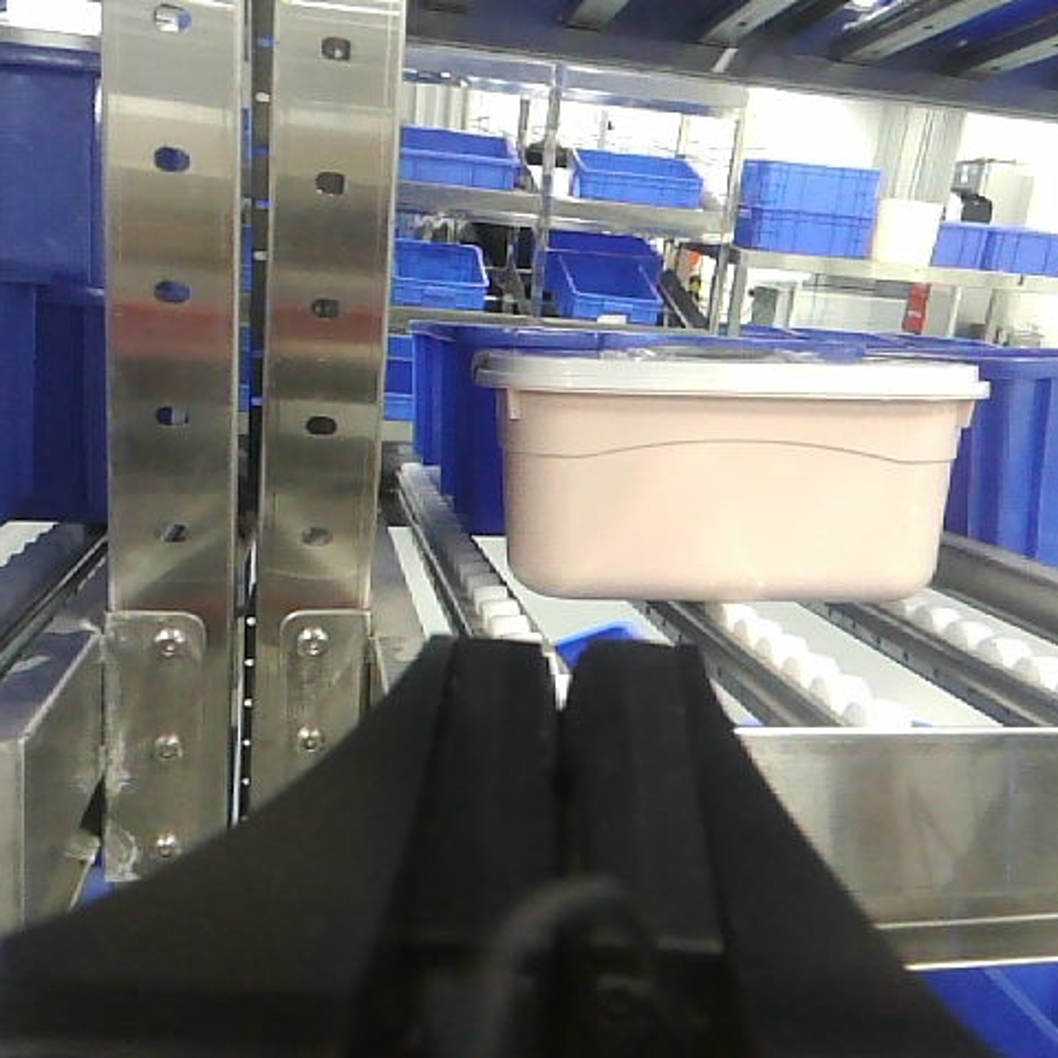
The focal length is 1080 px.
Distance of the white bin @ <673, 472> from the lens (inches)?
25.7 in.

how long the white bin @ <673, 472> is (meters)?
0.282 m.

